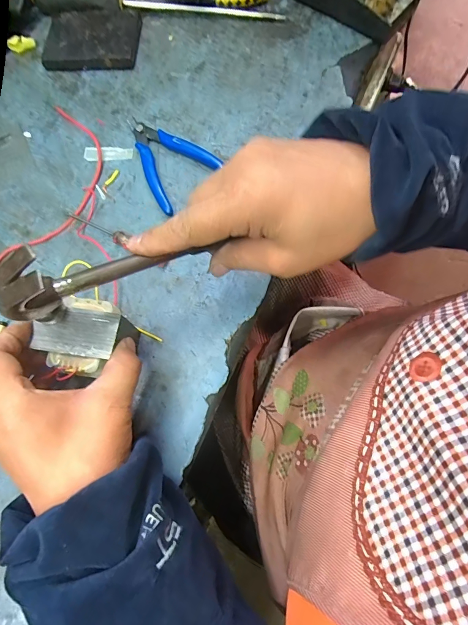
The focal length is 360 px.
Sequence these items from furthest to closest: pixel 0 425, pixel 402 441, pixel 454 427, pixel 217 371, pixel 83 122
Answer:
pixel 83 122
pixel 217 371
pixel 0 425
pixel 402 441
pixel 454 427

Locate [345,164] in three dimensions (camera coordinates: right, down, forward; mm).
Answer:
(65, -87, 211)

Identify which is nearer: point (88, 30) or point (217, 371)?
point (217, 371)

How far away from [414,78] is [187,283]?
1586 mm

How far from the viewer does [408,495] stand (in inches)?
6.65

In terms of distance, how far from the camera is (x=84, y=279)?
0.230 meters

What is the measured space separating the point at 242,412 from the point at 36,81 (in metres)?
0.459

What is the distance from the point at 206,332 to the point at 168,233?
125mm

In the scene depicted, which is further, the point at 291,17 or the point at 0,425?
the point at 291,17

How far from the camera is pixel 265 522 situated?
32.6cm

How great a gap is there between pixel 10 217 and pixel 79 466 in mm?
278

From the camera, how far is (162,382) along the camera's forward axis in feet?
1.031

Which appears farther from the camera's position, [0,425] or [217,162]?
[217,162]

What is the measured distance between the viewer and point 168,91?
0.408 metres

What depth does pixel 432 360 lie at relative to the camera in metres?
0.185

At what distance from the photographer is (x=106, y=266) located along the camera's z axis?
234 mm

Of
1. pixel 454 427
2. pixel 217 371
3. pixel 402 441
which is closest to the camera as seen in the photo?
pixel 454 427

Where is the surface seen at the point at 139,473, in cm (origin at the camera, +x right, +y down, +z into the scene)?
(-5.8, 9.9, 21.7)

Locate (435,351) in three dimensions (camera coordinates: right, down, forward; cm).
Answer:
(10.5, 2.1, 18.7)

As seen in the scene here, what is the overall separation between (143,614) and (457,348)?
218 millimetres

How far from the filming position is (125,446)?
236 millimetres

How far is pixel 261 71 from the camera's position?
41.6 cm

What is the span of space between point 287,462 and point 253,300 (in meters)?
0.146
